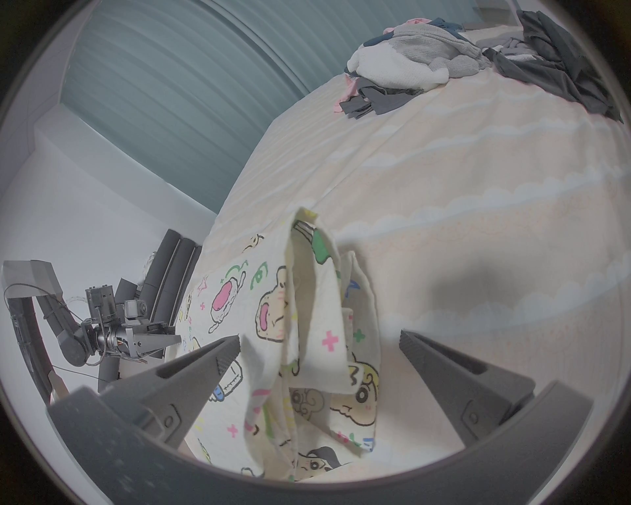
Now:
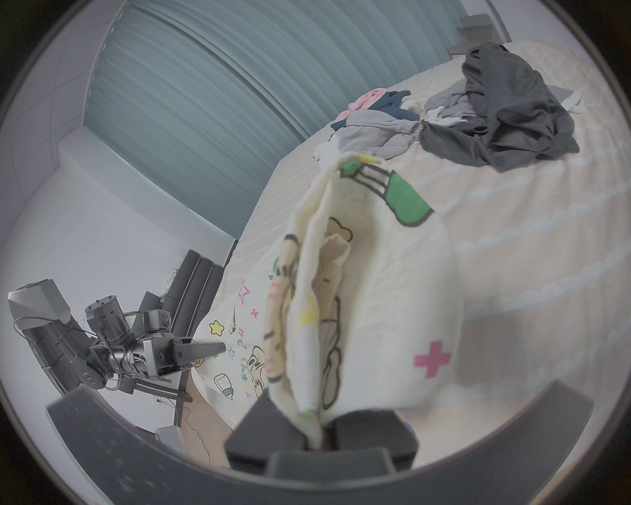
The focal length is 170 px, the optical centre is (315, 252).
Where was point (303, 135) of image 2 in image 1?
[302, 92]
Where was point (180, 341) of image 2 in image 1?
moved
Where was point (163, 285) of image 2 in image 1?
[140, 271]
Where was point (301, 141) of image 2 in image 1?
[299, 98]
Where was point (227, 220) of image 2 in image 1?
[210, 195]
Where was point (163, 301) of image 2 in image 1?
[141, 289]
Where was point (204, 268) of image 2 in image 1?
[185, 249]
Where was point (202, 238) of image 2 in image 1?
[182, 215]
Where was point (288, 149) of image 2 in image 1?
[283, 108]
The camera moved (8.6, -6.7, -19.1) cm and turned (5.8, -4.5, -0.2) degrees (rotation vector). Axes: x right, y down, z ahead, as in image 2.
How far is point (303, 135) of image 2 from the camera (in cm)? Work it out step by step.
Same point in image 1: (302, 92)
Lens distortion: too large to triangulate
Depth ≈ 120.8 cm
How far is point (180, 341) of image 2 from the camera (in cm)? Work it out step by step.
Same point in image 1: it moved, so can't triangulate
Depth ≈ 18.2 cm
